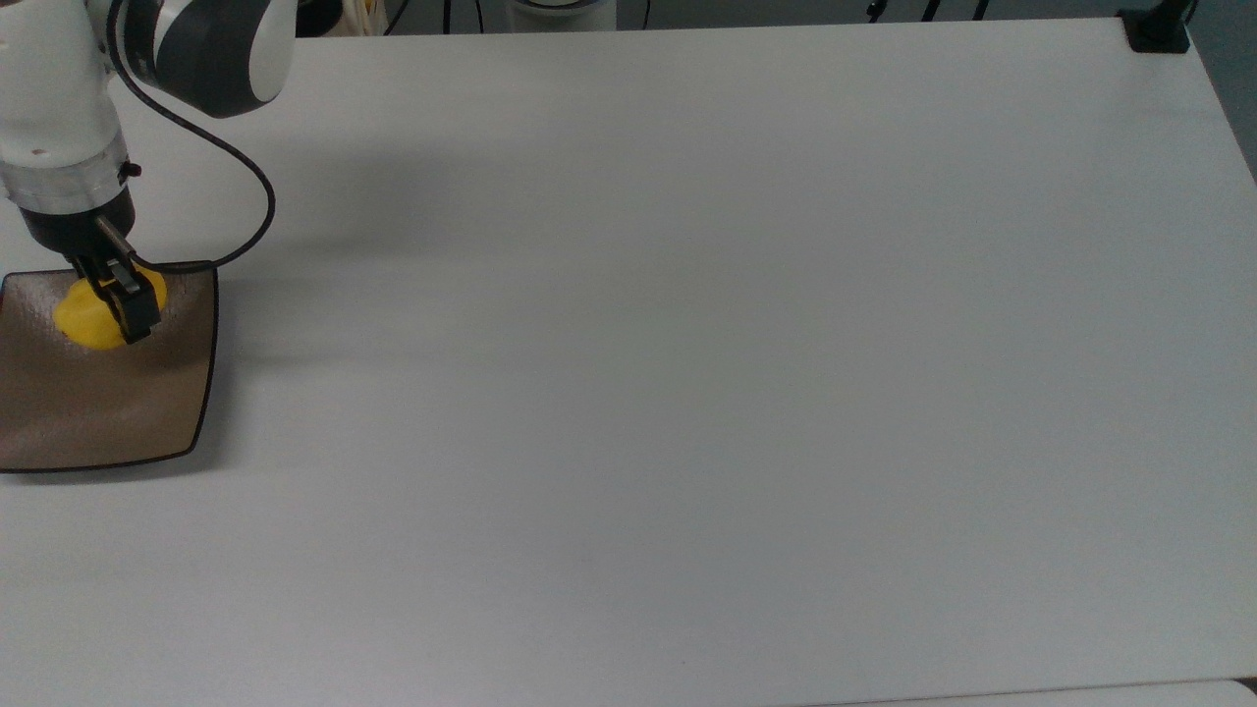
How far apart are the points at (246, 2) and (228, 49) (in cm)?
3.4
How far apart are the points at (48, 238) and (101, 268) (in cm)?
4.4
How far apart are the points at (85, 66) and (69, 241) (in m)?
0.157
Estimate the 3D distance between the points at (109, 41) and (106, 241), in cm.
15.9
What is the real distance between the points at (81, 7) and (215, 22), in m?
0.076
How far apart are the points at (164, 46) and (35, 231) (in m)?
0.190
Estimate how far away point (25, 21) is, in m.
0.506
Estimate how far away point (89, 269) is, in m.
0.701
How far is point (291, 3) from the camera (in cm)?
61.7
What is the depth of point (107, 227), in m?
0.663
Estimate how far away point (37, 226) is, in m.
0.644
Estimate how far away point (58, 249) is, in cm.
66.2
